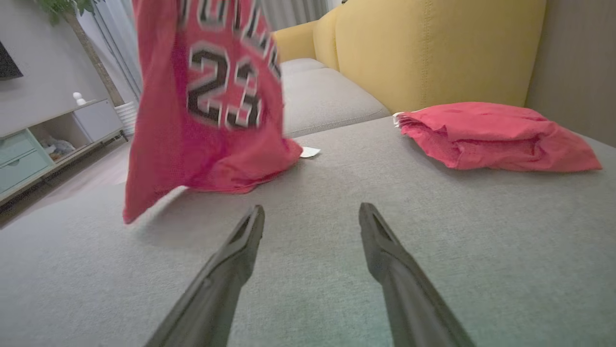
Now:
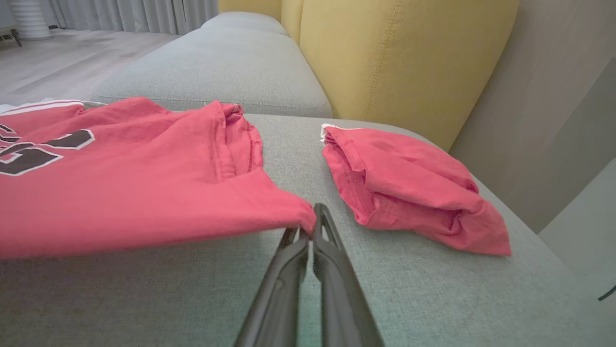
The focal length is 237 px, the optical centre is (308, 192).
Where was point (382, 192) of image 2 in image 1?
[463, 138]
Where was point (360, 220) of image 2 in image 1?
[450, 165]
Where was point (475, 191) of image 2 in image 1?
[550, 126]
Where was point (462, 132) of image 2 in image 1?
[529, 93]
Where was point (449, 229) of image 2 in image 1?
[532, 155]
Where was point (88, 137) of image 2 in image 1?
hidden
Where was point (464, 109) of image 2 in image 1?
[524, 71]
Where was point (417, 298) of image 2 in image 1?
[518, 209]
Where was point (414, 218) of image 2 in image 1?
[497, 153]
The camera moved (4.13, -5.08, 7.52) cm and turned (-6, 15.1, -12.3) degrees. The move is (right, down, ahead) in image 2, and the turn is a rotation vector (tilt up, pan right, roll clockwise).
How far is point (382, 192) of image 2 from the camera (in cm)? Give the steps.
Same point in image 1: (463, 138)
Lens distortion: small
Without the rotation = (463, 138) rotated by (6, -15.1, 12.3) degrees = (397, 145)
Parallax in y = 145 − 192 = -47 px
Pixels from centre = 145 − 192 = -47 px
Depth = (focal length × move down − pixels from centre × move ahead) / parallax = (237 × (-5.08) − (-47) × 7.52) / (-47) = (-1203.96 − (-353.44)) / (-47) = -850.52 / (-47) = 18.1 cm
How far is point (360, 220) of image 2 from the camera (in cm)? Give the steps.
Same point in image 1: (450, 165)
Lens distortion: small
Without the rotation = (450, 165) rotated by (6, -15.1, 12.3) degrees = (381, 166)
Parallax in y = 166 − 220 = -54 px
Pixels from centre = 166 − 192 = -26 px
Depth = (focal length × move down − pixels from centre × move ahead) / parallax = (237 × (-5.08) − (-26) × 7.52) / (-54) = (-1203.96 − (-195.52)) / (-54) = -1008.44 / (-54) = 18.7 cm
